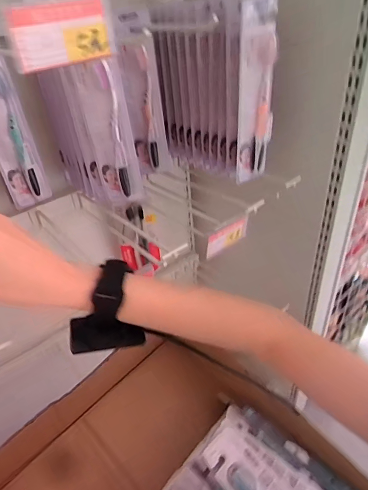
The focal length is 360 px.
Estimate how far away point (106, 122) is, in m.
0.463
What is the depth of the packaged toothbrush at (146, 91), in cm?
53.7
